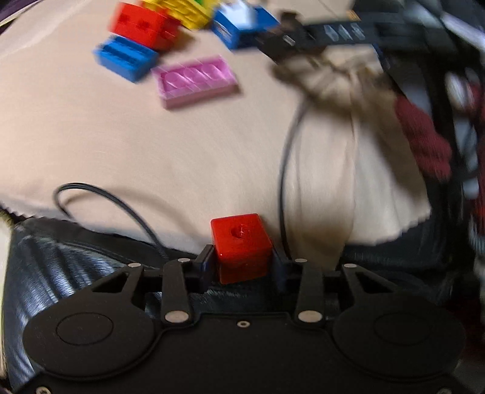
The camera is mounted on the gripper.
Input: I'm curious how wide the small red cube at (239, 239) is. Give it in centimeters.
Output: I'd say 3.3 centimeters.
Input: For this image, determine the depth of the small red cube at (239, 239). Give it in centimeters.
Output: Estimated at 13.3 centimeters.
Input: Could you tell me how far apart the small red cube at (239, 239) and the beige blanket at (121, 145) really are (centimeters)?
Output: It's about 12.0 centimeters.
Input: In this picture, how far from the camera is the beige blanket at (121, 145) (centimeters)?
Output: I'd estimate 16.0 centimeters.
